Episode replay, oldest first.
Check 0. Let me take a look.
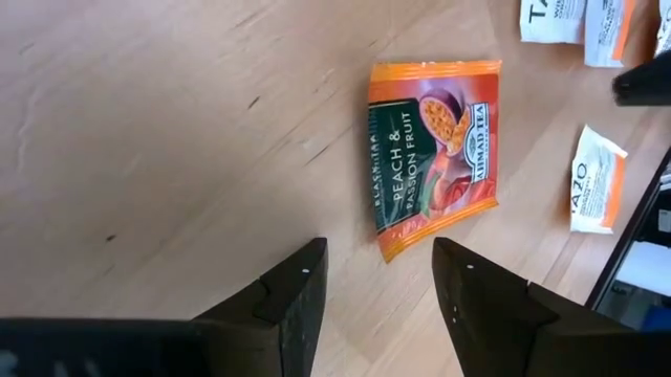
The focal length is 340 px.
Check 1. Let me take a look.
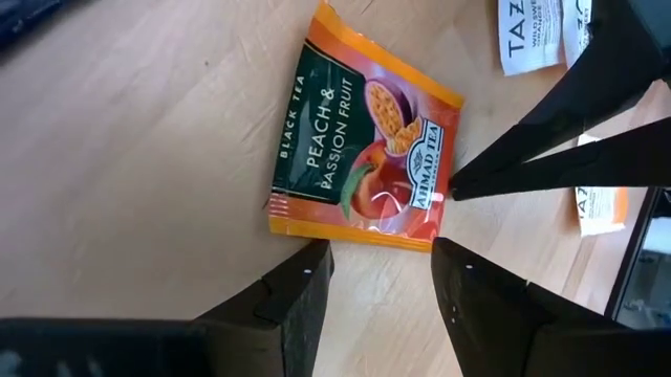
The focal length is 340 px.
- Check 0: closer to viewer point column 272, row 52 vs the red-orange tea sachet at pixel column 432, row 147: point column 272, row 52
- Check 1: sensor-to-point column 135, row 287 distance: 7.7 cm
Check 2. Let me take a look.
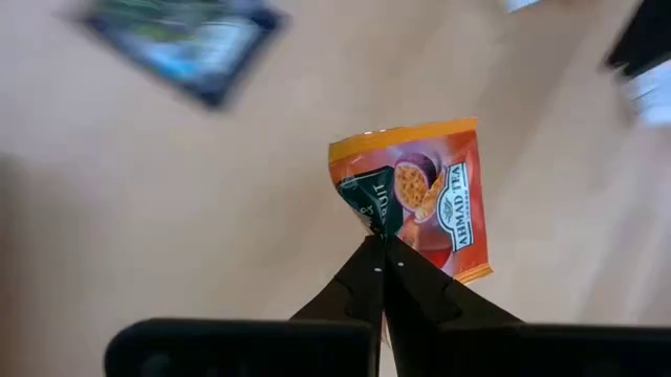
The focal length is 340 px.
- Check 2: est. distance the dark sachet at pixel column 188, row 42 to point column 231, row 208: 8.6 cm
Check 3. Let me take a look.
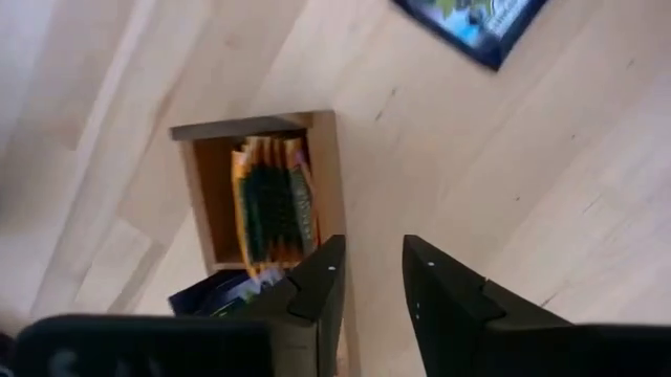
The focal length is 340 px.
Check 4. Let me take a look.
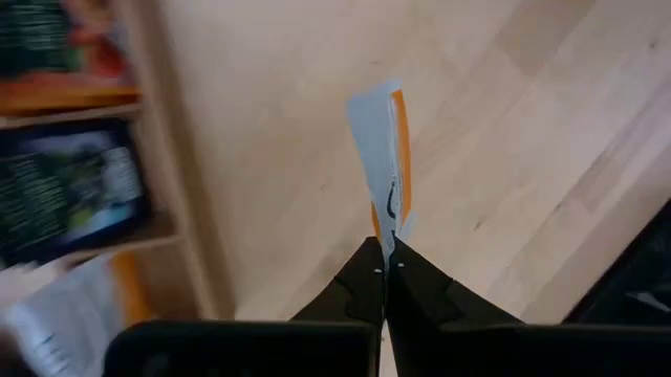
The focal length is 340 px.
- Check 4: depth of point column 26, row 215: 16.4 cm
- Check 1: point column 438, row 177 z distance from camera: 13.2 cm
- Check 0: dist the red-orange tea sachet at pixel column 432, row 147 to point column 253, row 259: 7.2 cm
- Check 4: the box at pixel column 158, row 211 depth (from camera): 23.2 cm
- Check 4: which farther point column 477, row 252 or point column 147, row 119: point column 477, row 252
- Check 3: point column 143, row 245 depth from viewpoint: 25.6 cm
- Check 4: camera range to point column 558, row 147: 27.5 cm
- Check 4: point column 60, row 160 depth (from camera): 17.6 cm
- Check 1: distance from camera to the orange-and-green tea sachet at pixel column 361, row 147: 10.9 cm
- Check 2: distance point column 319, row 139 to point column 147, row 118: 8.6 cm
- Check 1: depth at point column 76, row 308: 7.1 cm
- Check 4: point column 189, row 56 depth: 21.8 cm
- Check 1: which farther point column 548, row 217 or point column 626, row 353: point column 548, row 217
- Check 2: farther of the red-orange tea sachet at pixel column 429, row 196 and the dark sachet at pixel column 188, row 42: the dark sachet
